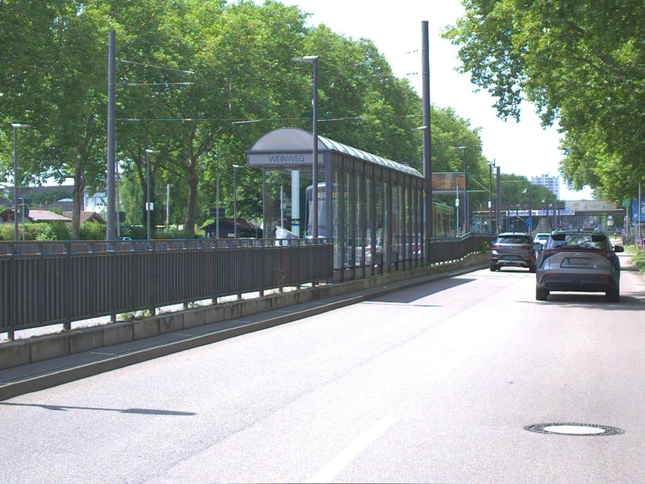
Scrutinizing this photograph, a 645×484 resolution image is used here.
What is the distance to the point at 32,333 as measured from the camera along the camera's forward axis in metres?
13.6

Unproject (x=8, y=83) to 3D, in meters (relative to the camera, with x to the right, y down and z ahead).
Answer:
(-14.76, -7.41, 64.96)

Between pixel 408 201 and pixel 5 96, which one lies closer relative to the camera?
pixel 408 201

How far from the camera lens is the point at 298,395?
41.8 ft

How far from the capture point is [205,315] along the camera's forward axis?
18784 mm

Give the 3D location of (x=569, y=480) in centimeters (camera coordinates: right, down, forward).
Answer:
(157, 150, 876)

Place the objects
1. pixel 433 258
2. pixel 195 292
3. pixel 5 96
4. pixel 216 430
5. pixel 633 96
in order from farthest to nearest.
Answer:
pixel 633 96 > pixel 5 96 > pixel 433 258 > pixel 195 292 > pixel 216 430

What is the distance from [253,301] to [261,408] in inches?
391

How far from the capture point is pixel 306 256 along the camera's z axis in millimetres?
25518

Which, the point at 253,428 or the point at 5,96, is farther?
the point at 5,96

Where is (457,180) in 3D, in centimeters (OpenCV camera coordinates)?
(594, -268, 6079)

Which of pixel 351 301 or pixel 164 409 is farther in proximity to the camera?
pixel 351 301

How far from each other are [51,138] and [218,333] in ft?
201

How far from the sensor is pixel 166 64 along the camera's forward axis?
76817 mm

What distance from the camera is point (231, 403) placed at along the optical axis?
473 inches

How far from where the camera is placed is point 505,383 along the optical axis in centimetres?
1416

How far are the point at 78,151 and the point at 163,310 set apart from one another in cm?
6117

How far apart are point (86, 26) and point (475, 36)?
59.6 ft

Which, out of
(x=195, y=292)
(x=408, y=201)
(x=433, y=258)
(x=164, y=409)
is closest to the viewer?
(x=164, y=409)

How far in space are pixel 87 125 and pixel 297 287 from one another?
5292 centimetres

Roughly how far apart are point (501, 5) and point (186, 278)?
1872 inches

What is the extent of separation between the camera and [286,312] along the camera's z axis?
23056mm

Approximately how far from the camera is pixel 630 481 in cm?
881
